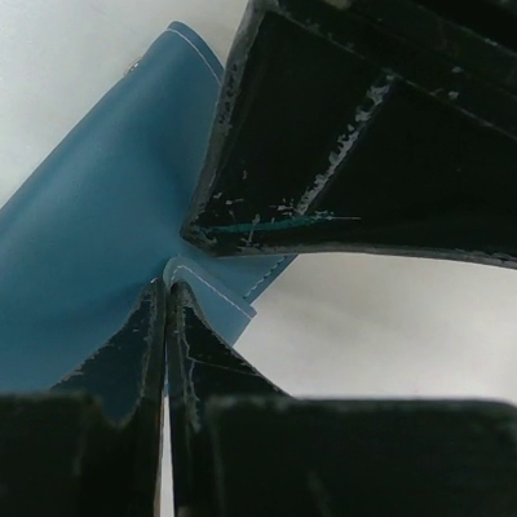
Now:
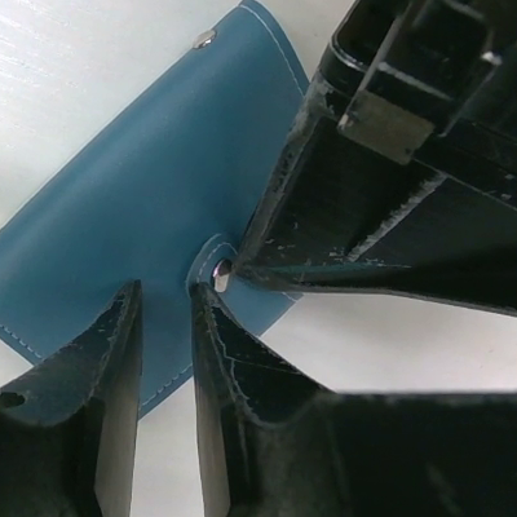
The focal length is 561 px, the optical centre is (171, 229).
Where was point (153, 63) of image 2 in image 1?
[88, 100]
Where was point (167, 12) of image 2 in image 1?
[104, 49]
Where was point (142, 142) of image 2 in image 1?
[74, 179]
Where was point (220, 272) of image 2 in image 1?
hidden
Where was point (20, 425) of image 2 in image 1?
on the gripper
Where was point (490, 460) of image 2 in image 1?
on the gripper
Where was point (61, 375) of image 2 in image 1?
on the gripper
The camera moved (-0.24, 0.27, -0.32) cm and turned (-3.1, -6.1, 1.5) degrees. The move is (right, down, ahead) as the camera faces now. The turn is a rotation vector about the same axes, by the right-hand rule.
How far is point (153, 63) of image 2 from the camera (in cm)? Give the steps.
Same point in image 1: (88, 100)
Lens distortion: small
With the camera's turn undone = (88, 100) rotated by (3.1, 6.1, -1.5) degrees = (144, 71)
Parallax in x = 144 - 153 = -9 px, too small to triangulate
Depth ≈ 15.1 cm
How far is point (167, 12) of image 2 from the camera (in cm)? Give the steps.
Same point in image 1: (104, 49)
Lens distortion: small
With the camera's turn undone = (104, 49) rotated by (3.1, 6.1, -1.5) degrees = (158, 17)
Parallax in x = 158 - 167 = -9 px, too small to triangulate
Depth ≈ 14.8 cm
